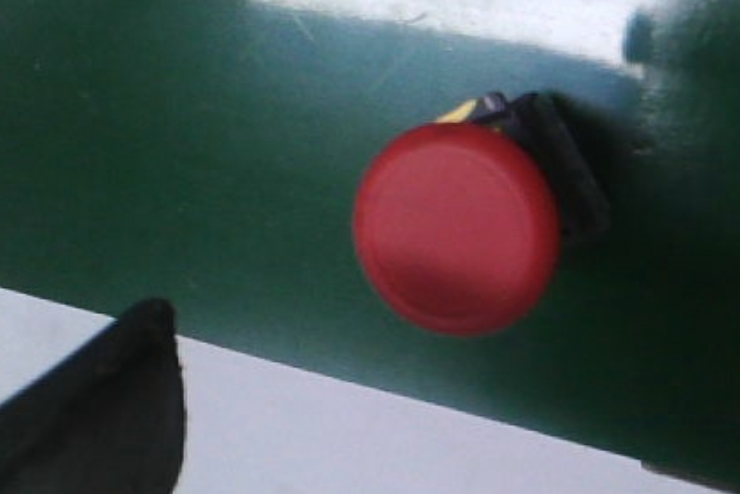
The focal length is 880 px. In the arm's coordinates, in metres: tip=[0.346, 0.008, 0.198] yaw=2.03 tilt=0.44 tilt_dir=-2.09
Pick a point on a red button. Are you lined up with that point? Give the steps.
Red button: pixel (456, 217)
Spot straight below the gripper: (544, 297)
Offset right in the picture ≈ -0.016 m
Offset up in the picture ≈ 0.015 m
Picture right, in the arm's axes = (cos(yaw), sin(yaw)) = (cos(2.03), sin(2.03)) = (-0.443, 0.896)
Picture up, in the arm's axes = (-sin(yaw), cos(yaw)) = (-0.896, -0.443)
Move = offset right × picture right + offset up × picture up = -0.016 × (-0.443, 0.896) + 0.015 × (-0.896, -0.443) = (-0.006, -0.021) m
Goal = tip + move = (0.346, 0.008) + (-0.006, -0.021) = (0.340, -0.013) m
Distance to move = √((-0.006)² + (-0.021)²) = 0.022 m
Lined up (within 0.02 m)? 0.022 ≥ 0.02, so no
